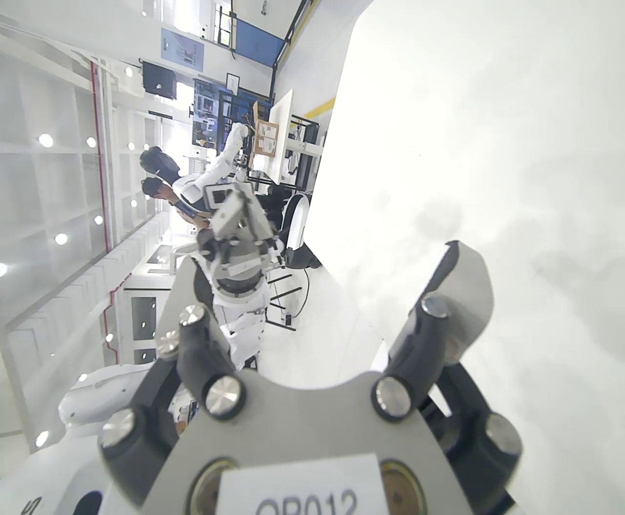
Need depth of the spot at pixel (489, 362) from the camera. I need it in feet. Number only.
0.7
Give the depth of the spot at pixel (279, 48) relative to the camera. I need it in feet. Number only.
12.1
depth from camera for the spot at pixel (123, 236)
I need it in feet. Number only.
16.7
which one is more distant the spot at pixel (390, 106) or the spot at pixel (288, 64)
spot at pixel (288, 64)
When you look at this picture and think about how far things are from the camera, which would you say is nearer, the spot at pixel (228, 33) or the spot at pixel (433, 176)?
spot at pixel (433, 176)
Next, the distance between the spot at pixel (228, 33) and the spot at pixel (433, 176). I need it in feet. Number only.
18.6
